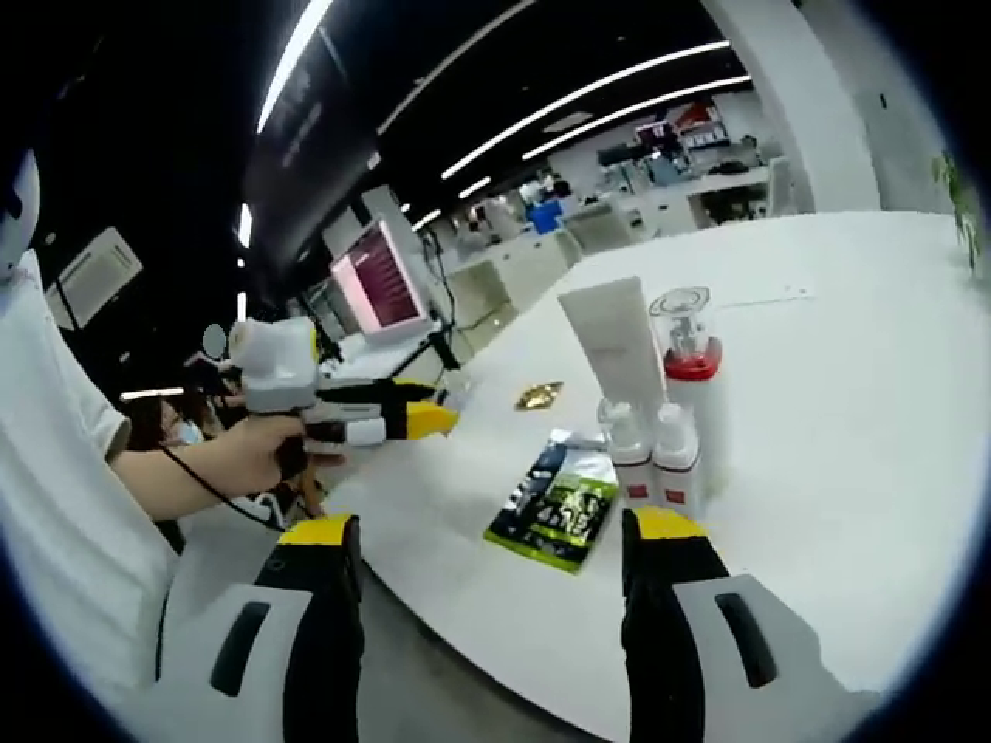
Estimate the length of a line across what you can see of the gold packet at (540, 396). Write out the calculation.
Real size ≈ 7.0 cm
Edge pixels: (517, 402), (560, 392)
Size in pixels = √((560 - 517)² + (402 - 392)²) = 44 px
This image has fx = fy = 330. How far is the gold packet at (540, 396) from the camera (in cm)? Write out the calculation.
Distance = focal length × real size / size in pixels = 330 × 7.0 / 44 = 52.5 cm
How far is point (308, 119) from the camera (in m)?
0.406
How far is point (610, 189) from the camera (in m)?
4.878
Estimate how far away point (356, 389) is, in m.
0.302
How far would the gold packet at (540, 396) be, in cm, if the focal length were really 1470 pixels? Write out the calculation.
Distance = focal length × real size / size in pixels = 1470 × 7.0 / 44 = 233.9 cm
